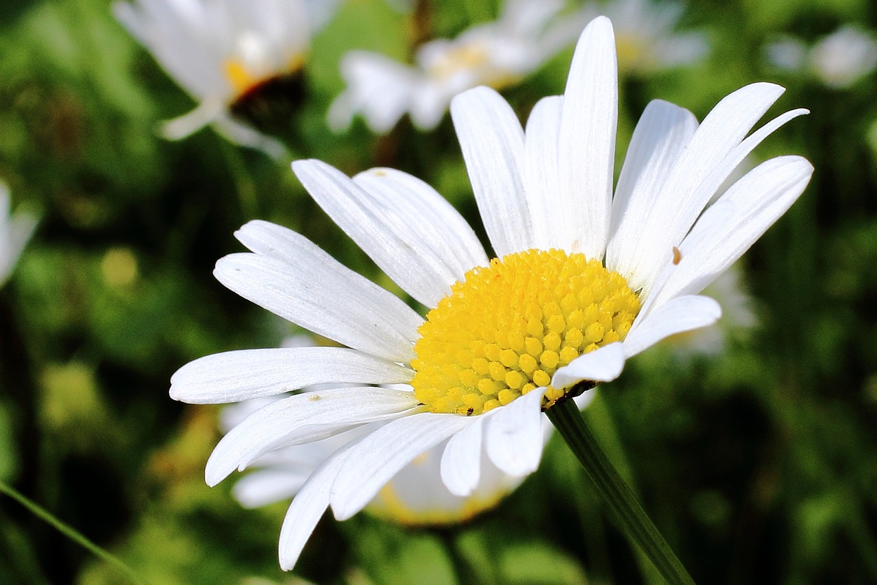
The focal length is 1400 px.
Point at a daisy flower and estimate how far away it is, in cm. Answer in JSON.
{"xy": [503, 303], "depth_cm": 9.2}
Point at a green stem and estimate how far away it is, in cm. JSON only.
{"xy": [616, 493], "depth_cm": 8.1}
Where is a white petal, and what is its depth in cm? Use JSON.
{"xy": [277, 373], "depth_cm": 9.1}
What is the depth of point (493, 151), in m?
0.105
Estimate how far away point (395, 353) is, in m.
0.101
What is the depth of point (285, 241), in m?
0.096
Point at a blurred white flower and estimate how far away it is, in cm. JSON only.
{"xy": [394, 496], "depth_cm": 11.6}
